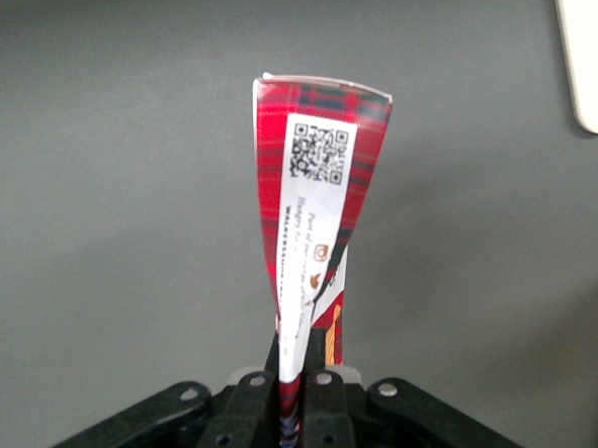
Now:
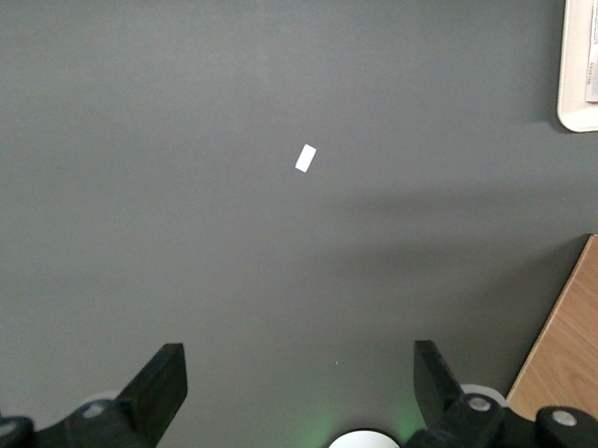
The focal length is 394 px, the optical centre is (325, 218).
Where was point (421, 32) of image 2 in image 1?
[402, 65]
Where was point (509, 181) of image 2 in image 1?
[542, 207]
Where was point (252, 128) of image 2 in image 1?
[229, 222]
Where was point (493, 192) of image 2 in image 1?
[527, 224]
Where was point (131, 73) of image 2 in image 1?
[64, 192]
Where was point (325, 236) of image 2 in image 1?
[345, 323]
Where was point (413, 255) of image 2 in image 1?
[453, 318]
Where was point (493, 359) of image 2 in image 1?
[573, 411]
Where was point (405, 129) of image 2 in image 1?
[410, 179]
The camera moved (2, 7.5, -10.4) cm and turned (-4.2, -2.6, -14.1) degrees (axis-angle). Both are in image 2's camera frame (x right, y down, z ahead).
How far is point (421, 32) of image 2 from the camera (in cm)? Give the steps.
In image 1: (402, 65)
Lens distortion: small
Without the rotation = (402, 65) rotated by (4.2, 2.6, 14.1) degrees = (463, 56)
Shift in x = 463 - 421 = 42 px
Pixels from centre = 463 - 325 = 138 px
Depth = (focal length × move right - pixels from centre × move ahead) / shift = (394 × 2 - 138 × (-10.4)) / 42 = (788 - (-1435.2)) / 42 = 2223.2 / 42 = 52.9 cm
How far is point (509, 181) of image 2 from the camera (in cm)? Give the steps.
In image 1: (542, 207)
Lens distortion: small
Without the rotation = (542, 207) rotated by (4.2, 2.6, 14.1) degrees = (565, 235)
Shift in x = 565 - 509 = 56 px
Pixels from centre = 565 - 325 = 240 px
Depth = (focal length × move right - pixels from centre × move ahead) / shift = (394 × 2 - 240 × (-10.4)) / 56 = (788 - (-2496)) / 56 = 3284 / 56 = 58.6 cm
